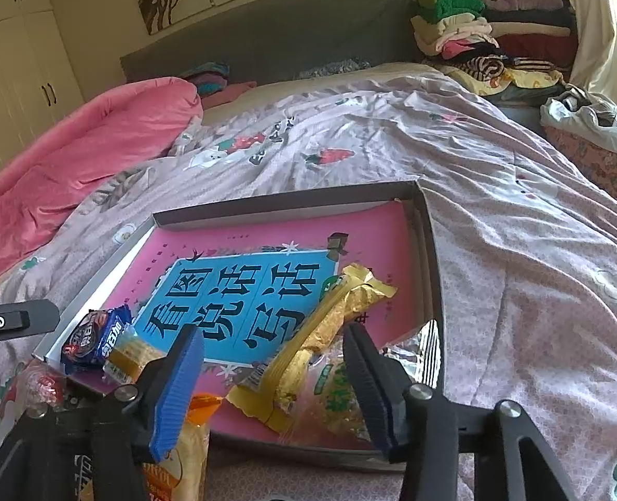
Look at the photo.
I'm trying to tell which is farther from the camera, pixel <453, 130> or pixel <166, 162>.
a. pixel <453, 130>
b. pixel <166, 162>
b

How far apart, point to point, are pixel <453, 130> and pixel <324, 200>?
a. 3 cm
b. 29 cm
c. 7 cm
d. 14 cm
b

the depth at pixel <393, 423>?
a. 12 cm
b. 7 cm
b

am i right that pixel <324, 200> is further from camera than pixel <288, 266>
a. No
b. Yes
b

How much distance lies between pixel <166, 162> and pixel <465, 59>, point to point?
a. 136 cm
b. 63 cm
a

